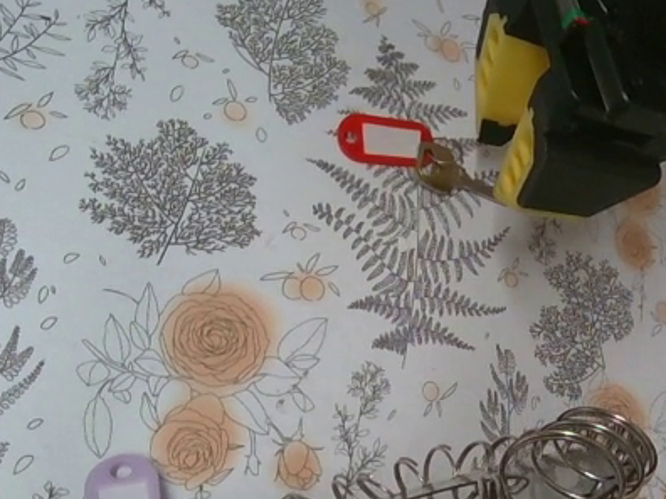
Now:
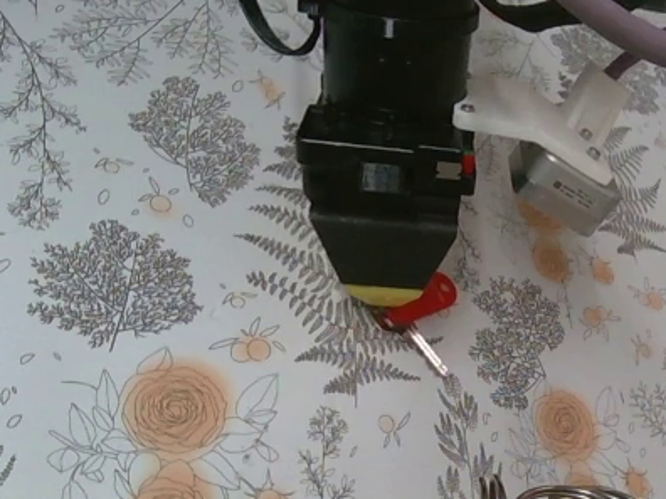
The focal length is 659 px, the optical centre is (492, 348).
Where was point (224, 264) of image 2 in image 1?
[291, 189]
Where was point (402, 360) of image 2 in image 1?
[460, 325]
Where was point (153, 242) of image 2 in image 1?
[221, 153]
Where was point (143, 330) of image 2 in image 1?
[196, 247]
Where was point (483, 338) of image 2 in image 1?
[547, 316]
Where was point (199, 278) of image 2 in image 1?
[262, 199]
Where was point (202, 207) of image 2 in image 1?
[278, 122]
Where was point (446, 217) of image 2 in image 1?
moved
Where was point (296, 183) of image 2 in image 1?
[382, 112]
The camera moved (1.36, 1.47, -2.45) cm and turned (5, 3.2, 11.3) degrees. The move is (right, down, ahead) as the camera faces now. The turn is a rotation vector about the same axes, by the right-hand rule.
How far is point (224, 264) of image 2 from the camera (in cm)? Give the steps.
In image 1: (291, 189)
Lens distortion: small
Without the rotation = (291, 189) rotated by (-5, -3.2, -11.3) degrees = (231, 292)
Disparity in y = 292 - 264 = 28 px
Pixels from centre = 292 - 348 = -56 px
Depth = (focal length · move down - pixels from centre · move ahead) / disparity = (659 · 1.47 - (-56) · (-2.45)) / 28 = (968.73 - 137.2) / 28 = 831.53 / 28 = 29.7 cm
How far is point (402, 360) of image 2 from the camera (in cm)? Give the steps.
In image 1: (460, 325)
Lens distortion: small
Without the rotation = (460, 325) rotated by (-5, -3.2, -11.3) degrees = (425, 393)
Disparity in y = 393 - 360 = 33 px
Pixels from centre = 393 - 348 = 45 px
Depth = (focal length · move down - pixels from centre · move ahead) / disparity = (659 · 1.47 - 45 · (-2.45)) / 33 = (968.73 - (-110.25)) / 33 = 1078.98 / 33 = 32.7 cm
